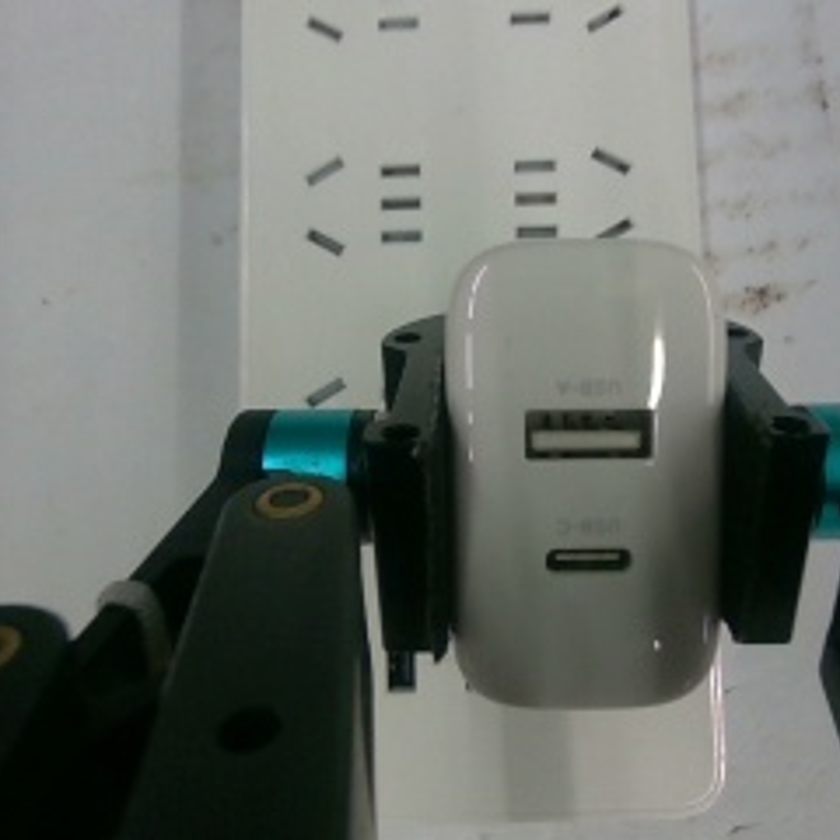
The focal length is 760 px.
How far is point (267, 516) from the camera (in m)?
0.07
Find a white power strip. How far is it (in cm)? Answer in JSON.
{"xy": [463, 127], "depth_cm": 14.3}
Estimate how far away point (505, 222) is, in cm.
14.1
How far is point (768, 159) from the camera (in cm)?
17.2
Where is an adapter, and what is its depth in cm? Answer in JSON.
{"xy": [582, 320], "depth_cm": 9.2}
